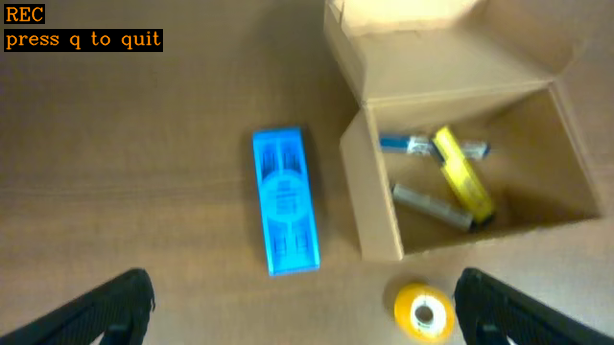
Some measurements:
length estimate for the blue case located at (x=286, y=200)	15.5 cm
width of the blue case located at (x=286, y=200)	5.1 cm
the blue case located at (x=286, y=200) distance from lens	31.6 cm
